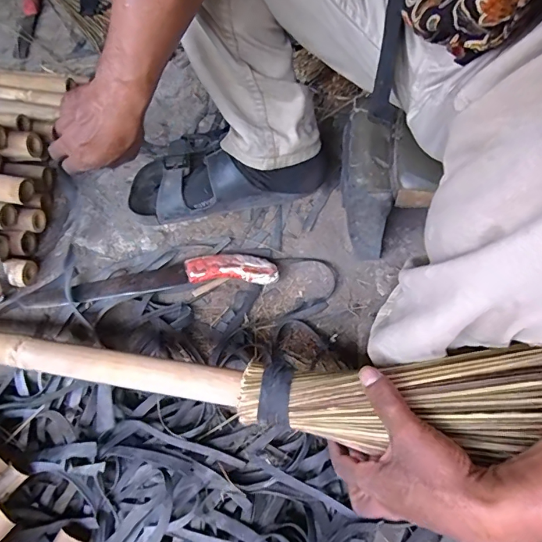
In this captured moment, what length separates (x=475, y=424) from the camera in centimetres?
35.4

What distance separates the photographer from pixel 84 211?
646 millimetres

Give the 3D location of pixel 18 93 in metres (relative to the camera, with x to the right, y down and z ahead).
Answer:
(-0.409, -0.286, 0.675)

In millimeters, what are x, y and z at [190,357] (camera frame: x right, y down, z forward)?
(-107, 114, 566)

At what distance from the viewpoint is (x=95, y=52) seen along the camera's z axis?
85.7 centimetres

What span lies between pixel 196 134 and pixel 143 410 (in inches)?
17.96

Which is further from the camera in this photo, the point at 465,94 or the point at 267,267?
the point at 267,267

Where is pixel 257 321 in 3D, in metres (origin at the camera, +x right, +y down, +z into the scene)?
(-0.019, 0.067, 0.573)

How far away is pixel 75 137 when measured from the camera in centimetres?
45.8

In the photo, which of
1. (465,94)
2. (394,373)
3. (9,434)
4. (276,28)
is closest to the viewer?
(465,94)

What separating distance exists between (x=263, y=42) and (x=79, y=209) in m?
0.36

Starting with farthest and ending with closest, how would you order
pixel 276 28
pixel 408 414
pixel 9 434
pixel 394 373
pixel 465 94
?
pixel 9 434 > pixel 276 28 > pixel 394 373 > pixel 408 414 > pixel 465 94

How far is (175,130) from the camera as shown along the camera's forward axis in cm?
74.3

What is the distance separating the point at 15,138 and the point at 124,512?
508 millimetres

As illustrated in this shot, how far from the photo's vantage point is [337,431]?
39.4cm

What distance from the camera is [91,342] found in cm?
55.9

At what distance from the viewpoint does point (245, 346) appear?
557 millimetres

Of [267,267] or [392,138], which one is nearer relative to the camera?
[392,138]

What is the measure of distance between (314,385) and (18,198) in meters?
0.44

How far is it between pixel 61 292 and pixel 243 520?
1.205ft

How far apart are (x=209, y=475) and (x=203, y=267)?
0.26 meters

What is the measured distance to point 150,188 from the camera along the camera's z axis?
2.093ft
